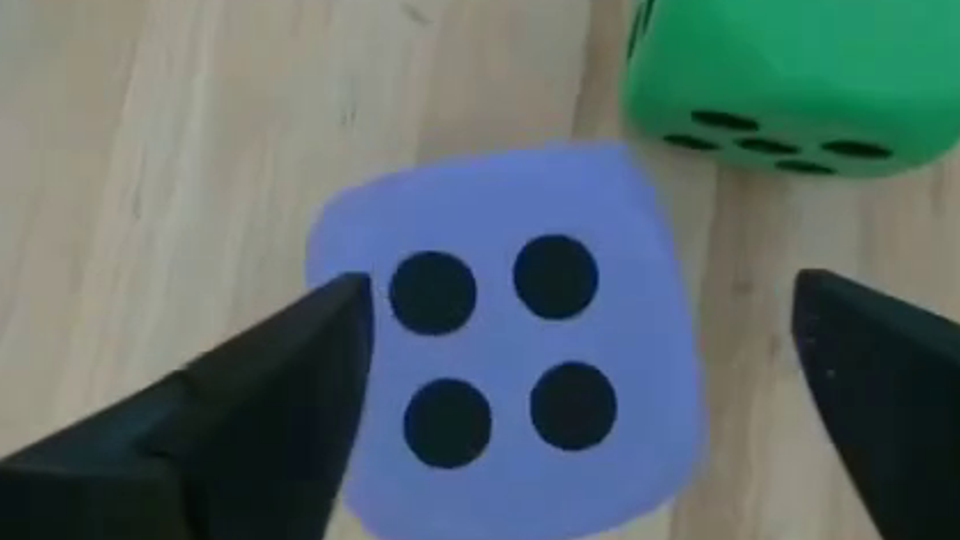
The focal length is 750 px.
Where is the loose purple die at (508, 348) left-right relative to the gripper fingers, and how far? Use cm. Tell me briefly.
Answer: Approximately 1.1 centimetres left.
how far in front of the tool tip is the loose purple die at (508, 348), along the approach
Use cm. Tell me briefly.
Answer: Around 2.7 centimetres forward.
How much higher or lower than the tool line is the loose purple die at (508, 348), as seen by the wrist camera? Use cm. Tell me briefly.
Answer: 2.7 centimetres down.
